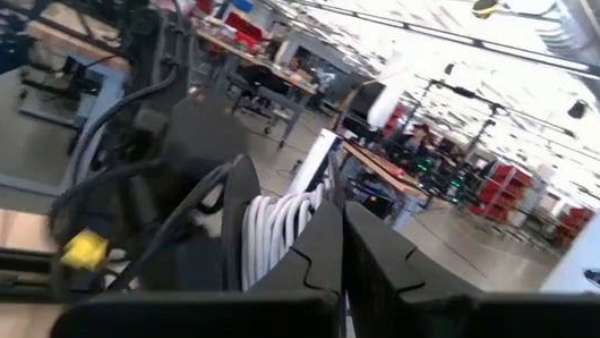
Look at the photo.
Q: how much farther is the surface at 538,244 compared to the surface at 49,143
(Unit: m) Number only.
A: 3.11
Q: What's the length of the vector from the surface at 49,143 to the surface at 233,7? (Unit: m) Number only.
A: 3.68
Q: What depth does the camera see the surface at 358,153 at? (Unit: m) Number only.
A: 3.64
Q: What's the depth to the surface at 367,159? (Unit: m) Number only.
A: 3.58
